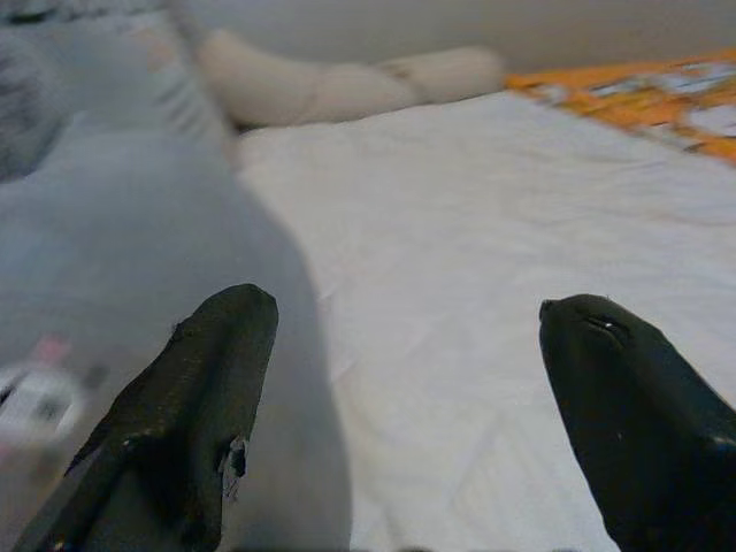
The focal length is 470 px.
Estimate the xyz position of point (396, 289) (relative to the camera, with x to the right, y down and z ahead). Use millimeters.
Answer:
(26, 12, 497)

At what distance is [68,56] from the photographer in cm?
32.0

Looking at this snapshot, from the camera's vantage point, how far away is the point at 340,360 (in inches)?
16.15

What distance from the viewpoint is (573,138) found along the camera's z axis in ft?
2.79

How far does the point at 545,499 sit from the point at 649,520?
0.853ft

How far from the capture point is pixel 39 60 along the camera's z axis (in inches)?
11.10

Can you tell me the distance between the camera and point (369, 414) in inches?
14.15

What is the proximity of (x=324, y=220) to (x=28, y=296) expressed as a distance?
0.49 meters

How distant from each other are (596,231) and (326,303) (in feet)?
1.13

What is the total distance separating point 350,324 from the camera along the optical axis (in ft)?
1.48

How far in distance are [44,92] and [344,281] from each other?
31.3cm

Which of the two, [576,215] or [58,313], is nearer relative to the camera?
[58,313]

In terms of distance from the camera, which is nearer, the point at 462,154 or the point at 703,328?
the point at 703,328

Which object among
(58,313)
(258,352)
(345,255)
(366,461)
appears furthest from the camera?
(345,255)

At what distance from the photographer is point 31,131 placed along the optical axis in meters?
0.24

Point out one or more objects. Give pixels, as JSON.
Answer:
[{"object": "cushion", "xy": [125, 254]}]

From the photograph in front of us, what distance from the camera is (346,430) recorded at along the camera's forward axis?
1.142 ft

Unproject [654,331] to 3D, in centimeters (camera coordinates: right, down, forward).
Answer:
(4.7, 0.9, 7.7)
